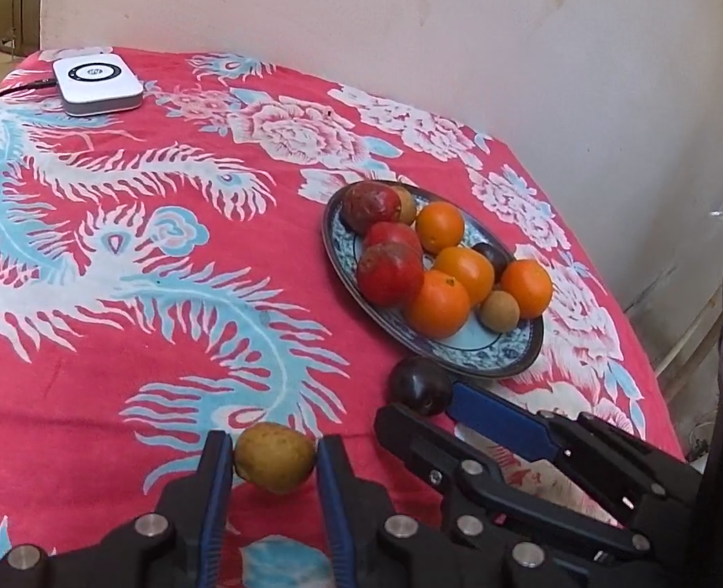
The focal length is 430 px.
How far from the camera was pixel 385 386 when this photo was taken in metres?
0.183

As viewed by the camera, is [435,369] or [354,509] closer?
[354,509]

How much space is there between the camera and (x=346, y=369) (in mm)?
182

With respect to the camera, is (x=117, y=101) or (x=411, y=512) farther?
(x=117, y=101)

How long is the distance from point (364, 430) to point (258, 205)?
0.136 m

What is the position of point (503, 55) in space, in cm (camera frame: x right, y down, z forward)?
(18.2, -28.0, 42.5)

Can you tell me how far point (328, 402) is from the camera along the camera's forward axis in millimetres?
168

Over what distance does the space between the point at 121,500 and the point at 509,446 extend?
153 mm

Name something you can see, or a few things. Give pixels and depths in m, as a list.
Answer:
- small brown-yellow fruit [275, 456]: 0.109 m
- tablecloth [25, 348]: 0.122 m

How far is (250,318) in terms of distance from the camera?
17.7cm

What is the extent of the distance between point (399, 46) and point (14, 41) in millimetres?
2033

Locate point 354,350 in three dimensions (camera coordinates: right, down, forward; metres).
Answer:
(-0.003, 0.025, 0.191)

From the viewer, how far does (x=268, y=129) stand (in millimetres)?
295

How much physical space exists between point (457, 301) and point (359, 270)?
51 mm

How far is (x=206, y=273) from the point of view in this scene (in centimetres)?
18.3

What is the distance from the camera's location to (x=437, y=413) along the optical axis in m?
0.174

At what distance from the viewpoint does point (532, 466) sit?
0.639ft

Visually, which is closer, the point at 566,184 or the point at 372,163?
the point at 372,163
